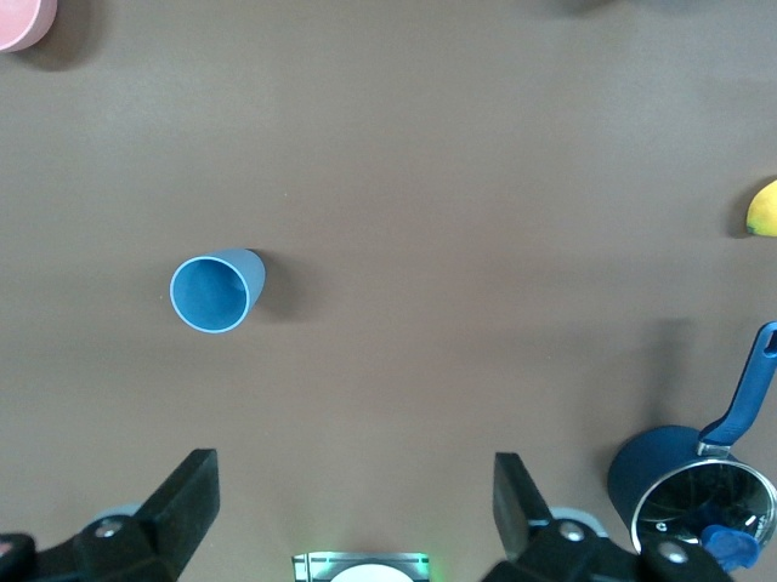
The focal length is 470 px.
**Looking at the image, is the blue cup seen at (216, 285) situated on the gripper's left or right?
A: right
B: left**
B

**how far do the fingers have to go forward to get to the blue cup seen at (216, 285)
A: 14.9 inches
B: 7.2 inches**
A

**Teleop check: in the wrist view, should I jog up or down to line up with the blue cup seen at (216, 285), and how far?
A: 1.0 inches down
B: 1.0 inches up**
B

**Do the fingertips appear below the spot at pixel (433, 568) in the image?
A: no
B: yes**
A

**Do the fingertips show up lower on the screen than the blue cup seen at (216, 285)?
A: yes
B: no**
A

